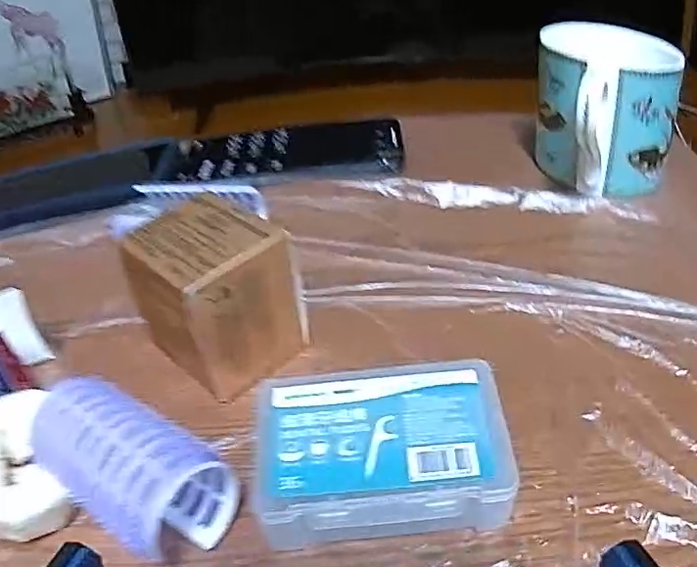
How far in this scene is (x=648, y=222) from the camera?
0.985 feet

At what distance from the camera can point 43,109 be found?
131.9cm

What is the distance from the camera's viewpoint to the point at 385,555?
174 millimetres

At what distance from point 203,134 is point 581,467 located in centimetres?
114.6

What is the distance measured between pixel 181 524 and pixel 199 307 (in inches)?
2.89

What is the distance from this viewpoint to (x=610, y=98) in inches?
11.12

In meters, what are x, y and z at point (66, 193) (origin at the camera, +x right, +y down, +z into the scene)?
(-0.183, -0.065, 0.364)

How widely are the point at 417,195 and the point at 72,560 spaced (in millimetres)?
275

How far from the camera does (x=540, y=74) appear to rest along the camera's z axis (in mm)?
320

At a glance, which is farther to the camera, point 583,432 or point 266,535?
point 583,432

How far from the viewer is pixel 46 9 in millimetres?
1410

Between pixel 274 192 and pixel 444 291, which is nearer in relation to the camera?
pixel 444 291

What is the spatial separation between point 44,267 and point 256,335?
0.579 feet

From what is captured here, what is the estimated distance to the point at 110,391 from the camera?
19.3 cm

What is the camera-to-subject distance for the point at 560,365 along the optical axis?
228 millimetres

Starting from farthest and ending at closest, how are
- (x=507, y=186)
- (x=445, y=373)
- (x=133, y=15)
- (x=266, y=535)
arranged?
(x=133, y=15) → (x=507, y=186) → (x=445, y=373) → (x=266, y=535)

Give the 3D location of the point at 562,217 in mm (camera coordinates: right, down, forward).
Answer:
(113, -38, 307)

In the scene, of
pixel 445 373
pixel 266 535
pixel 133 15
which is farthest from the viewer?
pixel 133 15

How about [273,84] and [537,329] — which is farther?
[273,84]

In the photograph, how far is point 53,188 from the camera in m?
0.373

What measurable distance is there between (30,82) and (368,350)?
4.658ft

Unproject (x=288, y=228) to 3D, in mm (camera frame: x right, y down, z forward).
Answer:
(-32, -29, 320)

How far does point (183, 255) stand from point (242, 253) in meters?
0.022
